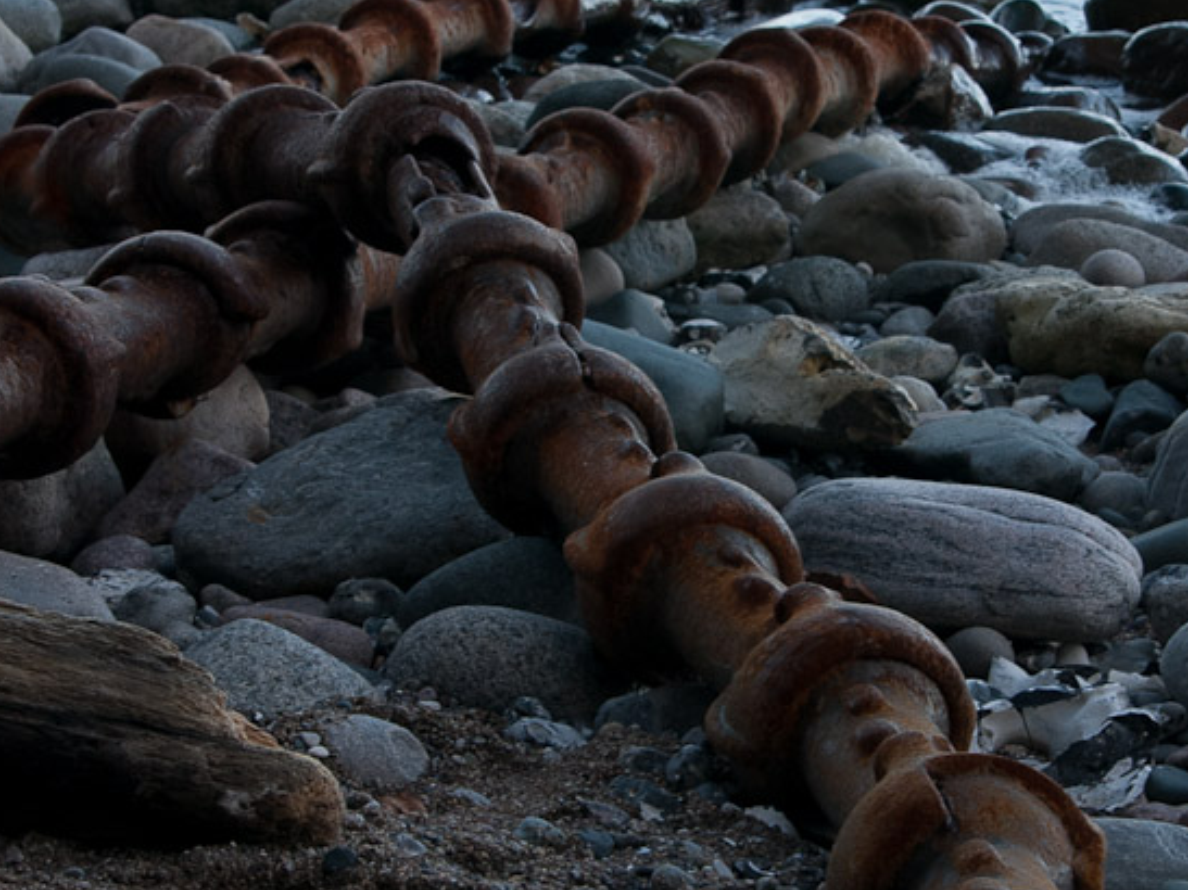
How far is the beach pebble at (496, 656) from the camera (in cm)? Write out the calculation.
Edges: (386, 659), (608, 690)
True span ≈ 32.1 cm
Apparent span = √((608 - 386)² + (690 - 659)²) = 224 px
Focal length ≈ 2220 px
Distance = focal length · true span / apparent span = 2220 · 32.1 / 224 = 318.1 cm
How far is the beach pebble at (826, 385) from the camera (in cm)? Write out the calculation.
Edges: (714, 363), (912, 403)
True span ≈ 38.0 cm
Apparent span = √((912 - 714)² + (403 - 363)²) = 202 px
Distance = focal length · true span / apparent span = 2220 · 38.0 / 202 = 417.6 cm
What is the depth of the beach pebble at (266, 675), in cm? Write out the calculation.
Edges: (185, 651), (371, 686)
True span ≈ 26.3 cm
Apparent span = √((371 - 185)² + (686 - 651)²) = 189 px
Distance = focal length · true span / apparent span = 2220 · 26.3 / 189 = 308.9 cm
